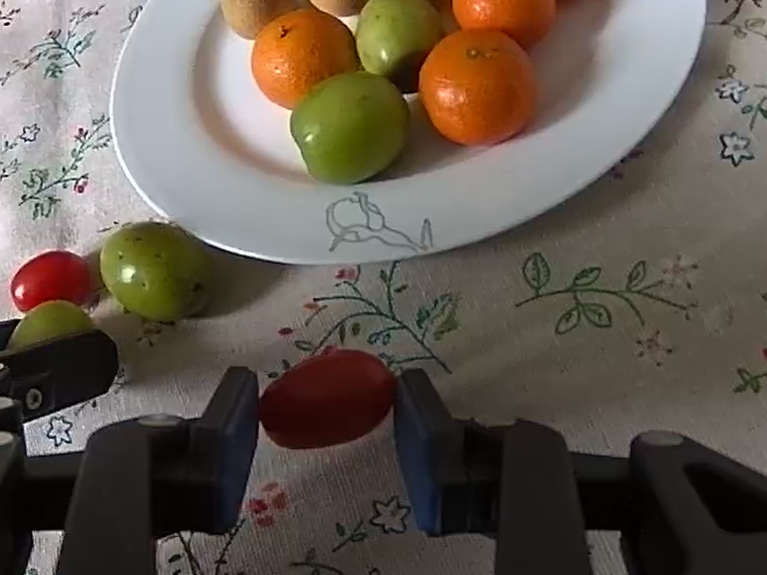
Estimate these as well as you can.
(1) If a printer prints this photo starting from its top edge, which of the green fruit at 352,125 or the red cherry tomato at 334,395 gets printed first?
Solution: the green fruit
(2) If the camera fired its flash, would the green fruit at 352,125 catch less of that light than the red cherry tomato at 334,395?
Solution: yes
(3) At a constant speed, which of the green fruit at 352,125 or the red cherry tomato at 334,395 would the camera reach later if heading straight for it?
Solution: the green fruit
